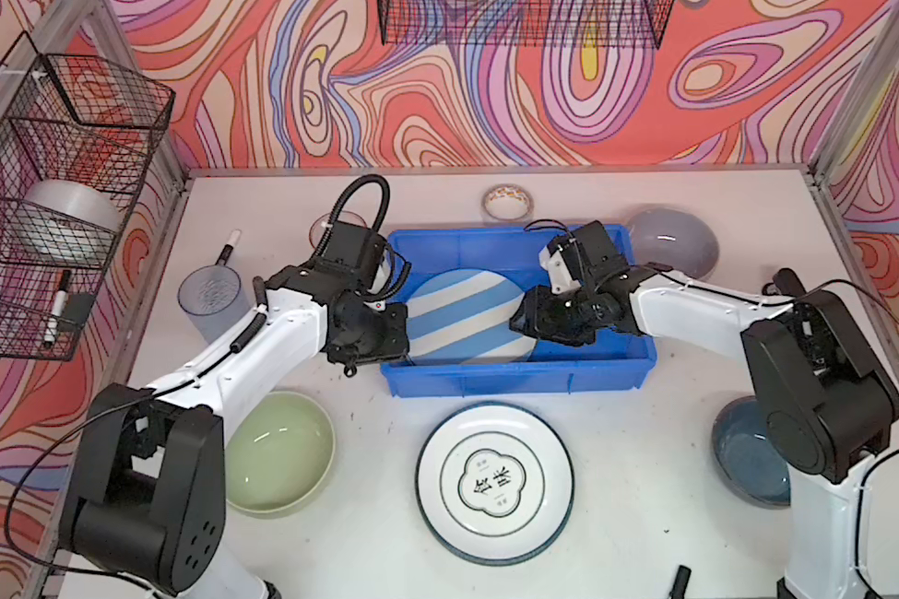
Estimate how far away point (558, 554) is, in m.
0.813
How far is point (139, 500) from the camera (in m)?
0.461
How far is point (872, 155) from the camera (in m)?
1.147
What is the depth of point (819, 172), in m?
1.282
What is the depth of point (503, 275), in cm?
105.8
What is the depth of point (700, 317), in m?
0.644
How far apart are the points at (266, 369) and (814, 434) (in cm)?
43.9
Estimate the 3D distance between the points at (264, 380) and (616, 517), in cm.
51.5
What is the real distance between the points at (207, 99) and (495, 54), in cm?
49.6
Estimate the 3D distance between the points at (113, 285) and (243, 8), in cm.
47.8
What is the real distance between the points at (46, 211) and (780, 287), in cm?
97.5
